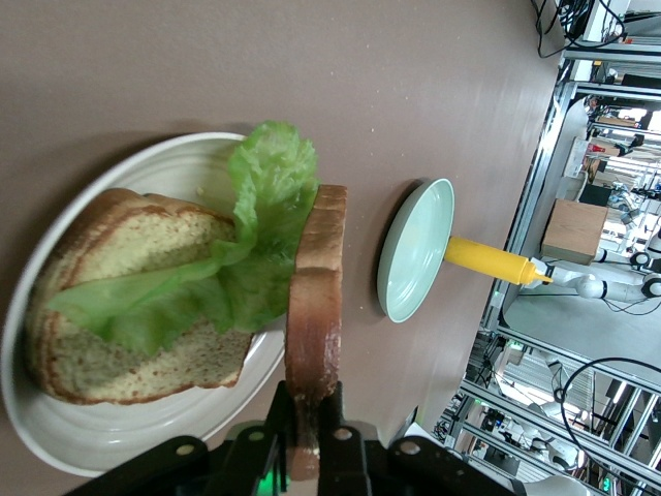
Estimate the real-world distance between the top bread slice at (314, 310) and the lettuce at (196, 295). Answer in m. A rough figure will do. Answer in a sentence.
The distance is about 0.08 m.

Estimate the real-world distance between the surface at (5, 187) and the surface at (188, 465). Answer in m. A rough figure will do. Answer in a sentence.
The distance is about 0.13 m.

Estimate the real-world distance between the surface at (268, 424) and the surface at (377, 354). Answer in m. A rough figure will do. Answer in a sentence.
The distance is about 0.49 m.

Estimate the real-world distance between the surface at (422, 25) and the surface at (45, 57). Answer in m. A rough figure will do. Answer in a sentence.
The distance is about 0.35 m.

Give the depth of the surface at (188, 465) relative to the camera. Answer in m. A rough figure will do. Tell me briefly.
0.10 m.

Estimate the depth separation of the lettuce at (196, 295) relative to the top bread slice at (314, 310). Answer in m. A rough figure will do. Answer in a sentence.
The lettuce at (196, 295) is 0.05 m farther back.

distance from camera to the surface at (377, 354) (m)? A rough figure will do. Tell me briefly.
0.60 m, roughly.

